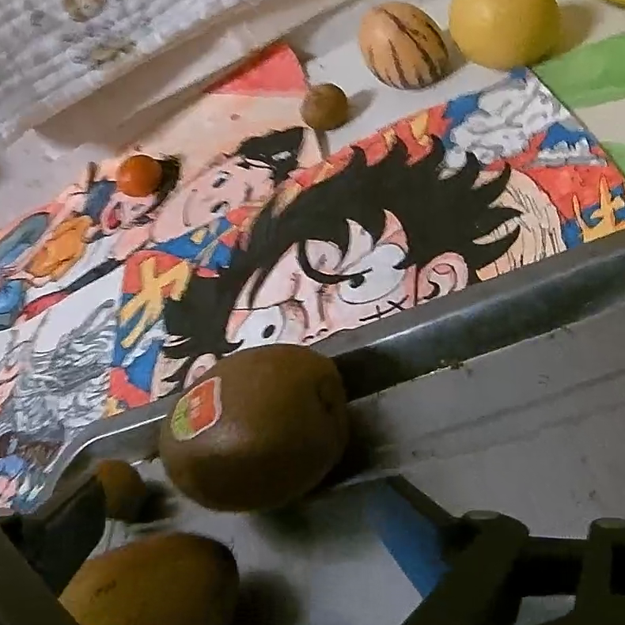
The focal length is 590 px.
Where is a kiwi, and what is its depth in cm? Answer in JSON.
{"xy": [255, 429], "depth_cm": 16.9}
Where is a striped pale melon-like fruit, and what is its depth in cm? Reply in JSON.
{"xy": [403, 42], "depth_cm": 28.4}
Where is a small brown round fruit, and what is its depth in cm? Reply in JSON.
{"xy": [323, 105], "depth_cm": 32.3}
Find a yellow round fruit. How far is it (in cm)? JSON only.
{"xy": [504, 18], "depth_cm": 24.0}
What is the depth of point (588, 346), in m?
0.161
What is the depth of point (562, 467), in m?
0.147
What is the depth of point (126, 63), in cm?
38.2
